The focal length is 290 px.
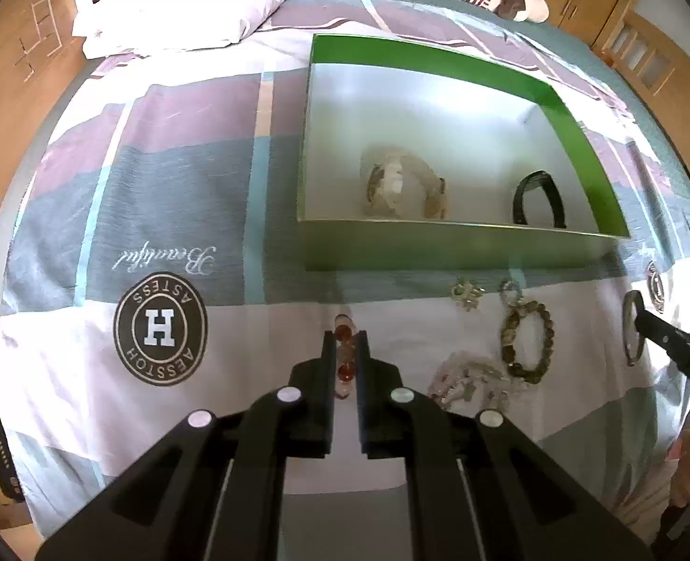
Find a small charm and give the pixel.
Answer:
[466,292]

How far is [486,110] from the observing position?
0.26 meters

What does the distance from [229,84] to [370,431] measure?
350 mm

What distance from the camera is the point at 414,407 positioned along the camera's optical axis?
0.224ft

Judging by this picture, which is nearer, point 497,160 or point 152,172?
point 152,172

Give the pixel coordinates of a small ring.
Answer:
(509, 288)

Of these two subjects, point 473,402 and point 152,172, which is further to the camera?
point 152,172

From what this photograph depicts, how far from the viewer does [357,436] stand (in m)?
0.17

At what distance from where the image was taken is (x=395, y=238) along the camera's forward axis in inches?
5.97

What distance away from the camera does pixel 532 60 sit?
14.82 inches

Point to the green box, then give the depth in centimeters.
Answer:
(437, 245), 16.3 centimeters

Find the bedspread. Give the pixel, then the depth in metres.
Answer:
(160, 329), 0.173 metres

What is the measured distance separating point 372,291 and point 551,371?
0.551 feet

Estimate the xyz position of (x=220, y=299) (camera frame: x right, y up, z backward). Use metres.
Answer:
(-0.085, -0.013, -0.184)

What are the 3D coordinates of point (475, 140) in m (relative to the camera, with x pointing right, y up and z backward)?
(0.136, 0.144, -0.252)

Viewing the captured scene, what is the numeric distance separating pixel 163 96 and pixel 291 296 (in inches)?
11.74

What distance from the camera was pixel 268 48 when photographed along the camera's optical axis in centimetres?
28.6

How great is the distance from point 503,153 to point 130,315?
14.72 inches

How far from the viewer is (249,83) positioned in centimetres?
25.8

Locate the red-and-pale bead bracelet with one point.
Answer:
(343, 331)

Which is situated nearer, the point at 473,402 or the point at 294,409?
the point at 294,409

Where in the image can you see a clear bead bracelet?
(470, 381)

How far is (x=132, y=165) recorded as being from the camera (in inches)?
8.18
